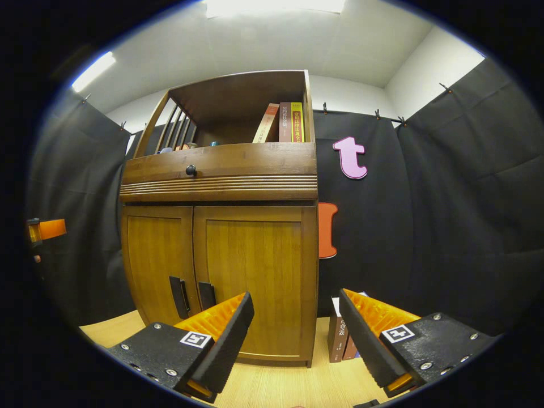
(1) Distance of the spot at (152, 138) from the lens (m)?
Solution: Close to 1.033 m.
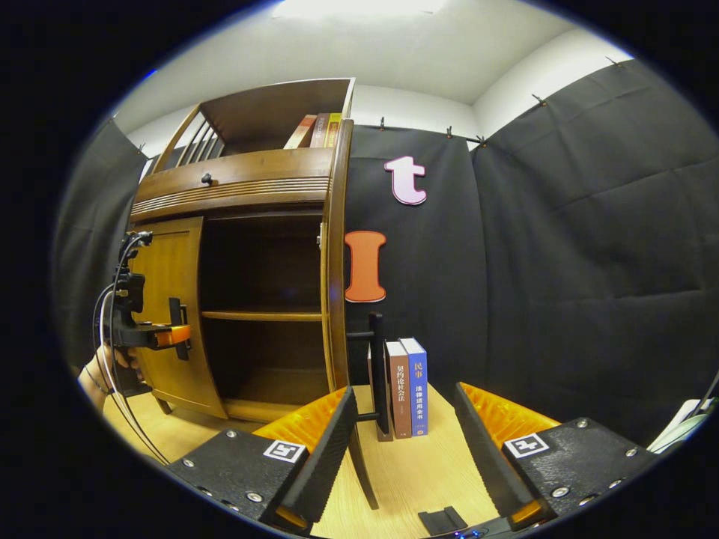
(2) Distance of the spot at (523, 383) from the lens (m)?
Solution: Close to 0.653 m.
